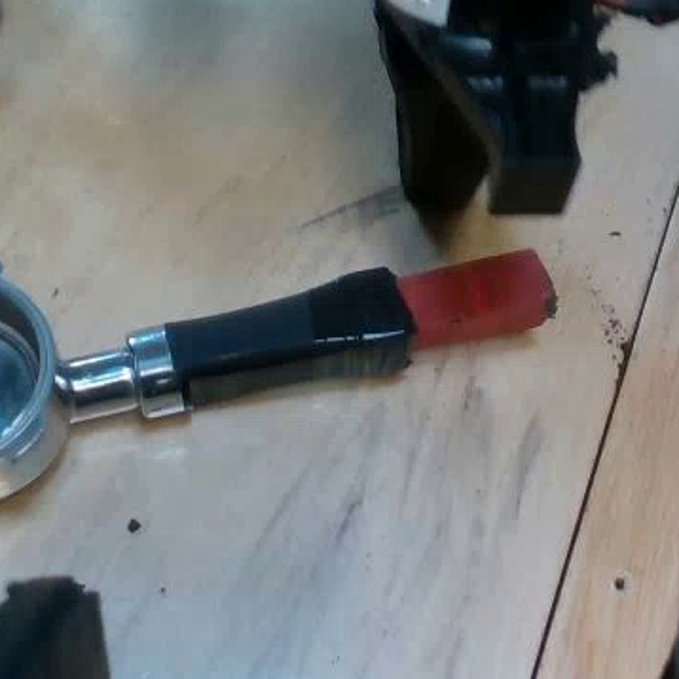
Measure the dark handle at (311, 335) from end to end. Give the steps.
Actual span: about 7.0 cm
Endpoints: (174, 363), (410, 316)
Span in pixels = sqrt((410 - 174)^2 + (363 - 316)^2) = 241 px
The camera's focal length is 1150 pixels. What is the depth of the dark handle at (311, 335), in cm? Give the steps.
Depth = focal length * actual span / span in pixels = 1150 * 7.0 / 241 = 33.4 cm
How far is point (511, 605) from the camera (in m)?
0.326
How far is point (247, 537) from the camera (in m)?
0.327
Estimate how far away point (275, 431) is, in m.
0.345
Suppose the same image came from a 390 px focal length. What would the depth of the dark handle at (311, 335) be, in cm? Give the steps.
Depth = focal length * actual span / span in pixels = 390 * 7.0 / 241 = 11.3 cm
